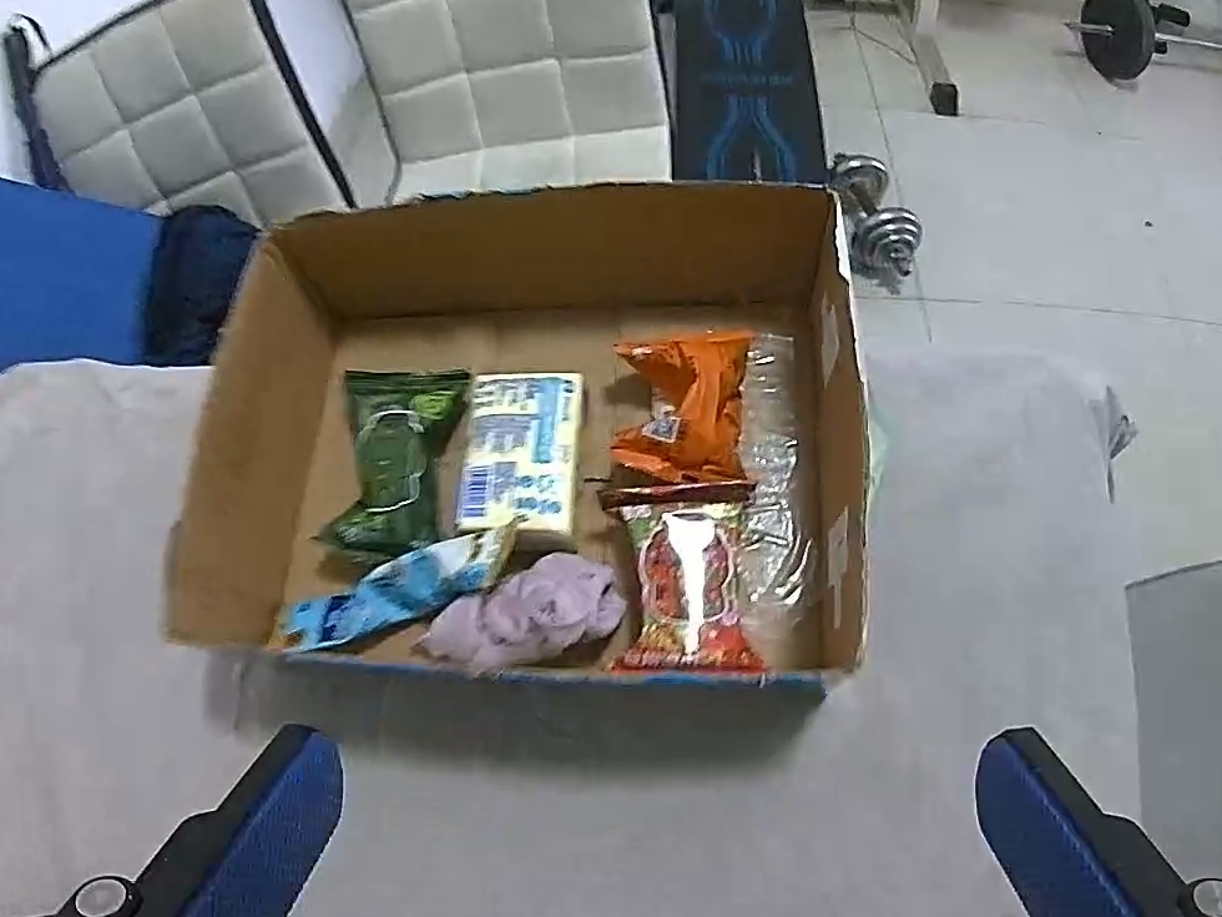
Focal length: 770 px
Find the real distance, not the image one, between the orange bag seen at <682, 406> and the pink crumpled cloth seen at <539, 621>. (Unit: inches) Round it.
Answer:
6 inches or so.
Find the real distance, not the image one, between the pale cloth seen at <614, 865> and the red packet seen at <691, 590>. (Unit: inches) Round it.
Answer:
6 inches or so.
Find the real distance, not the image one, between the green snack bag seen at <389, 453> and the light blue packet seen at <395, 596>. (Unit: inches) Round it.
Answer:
3 inches or so.
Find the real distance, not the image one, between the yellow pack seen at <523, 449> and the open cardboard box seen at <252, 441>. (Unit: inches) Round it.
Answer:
6 inches or so.
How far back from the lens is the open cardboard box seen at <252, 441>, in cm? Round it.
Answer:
I'd say 40 centimeters.
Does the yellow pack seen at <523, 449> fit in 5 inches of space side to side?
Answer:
Yes
